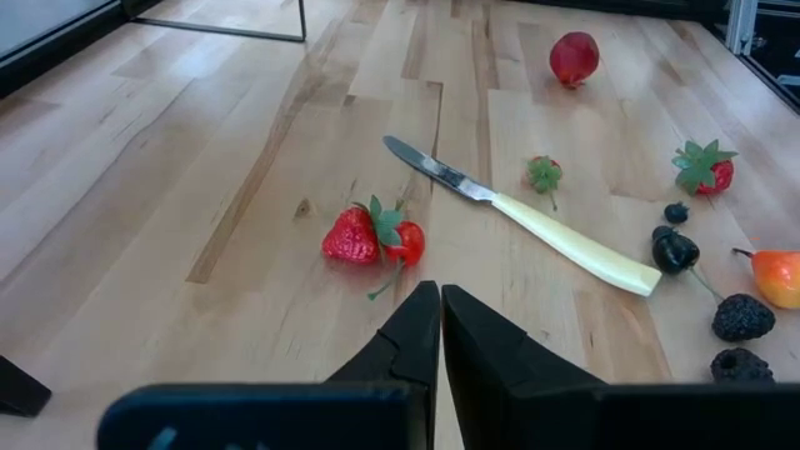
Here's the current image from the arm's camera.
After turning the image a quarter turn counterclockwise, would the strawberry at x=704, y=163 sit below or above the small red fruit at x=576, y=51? above
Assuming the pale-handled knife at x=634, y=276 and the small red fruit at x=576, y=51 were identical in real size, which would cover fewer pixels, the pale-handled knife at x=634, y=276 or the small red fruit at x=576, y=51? the small red fruit
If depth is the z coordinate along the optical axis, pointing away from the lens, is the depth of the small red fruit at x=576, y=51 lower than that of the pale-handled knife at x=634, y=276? no
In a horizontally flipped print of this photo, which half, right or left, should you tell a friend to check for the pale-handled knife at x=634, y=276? left
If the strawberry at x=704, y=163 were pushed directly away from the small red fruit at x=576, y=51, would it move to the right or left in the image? right
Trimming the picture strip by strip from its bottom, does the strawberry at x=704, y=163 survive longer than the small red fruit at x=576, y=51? no
